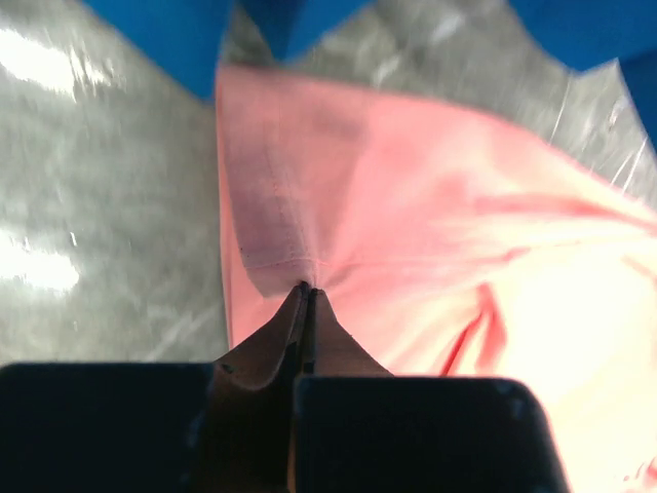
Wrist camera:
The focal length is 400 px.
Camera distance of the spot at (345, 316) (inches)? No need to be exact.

9

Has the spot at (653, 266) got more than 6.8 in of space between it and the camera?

yes

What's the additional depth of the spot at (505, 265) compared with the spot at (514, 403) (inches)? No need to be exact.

9

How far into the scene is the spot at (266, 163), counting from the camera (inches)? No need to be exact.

7

